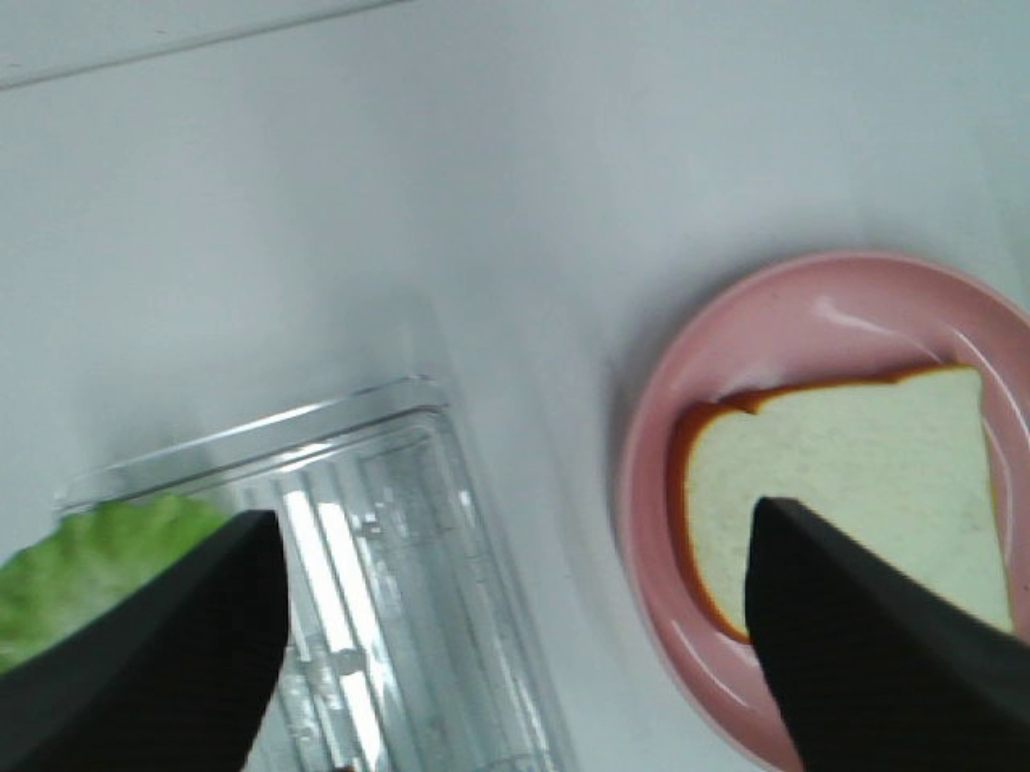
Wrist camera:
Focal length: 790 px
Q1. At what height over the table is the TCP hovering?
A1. 20.4 centimeters

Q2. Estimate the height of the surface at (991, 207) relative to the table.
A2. 0.0 centimeters

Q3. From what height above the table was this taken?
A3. 32.5 centimeters

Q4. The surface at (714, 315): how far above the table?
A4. 2.5 centimeters

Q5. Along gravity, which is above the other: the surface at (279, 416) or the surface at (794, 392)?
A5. the surface at (794, 392)

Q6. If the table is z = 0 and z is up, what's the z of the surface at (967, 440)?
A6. 2.6 centimeters

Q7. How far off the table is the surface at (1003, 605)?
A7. 2.5 centimeters

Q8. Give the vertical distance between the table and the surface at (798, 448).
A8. 2.6 centimeters

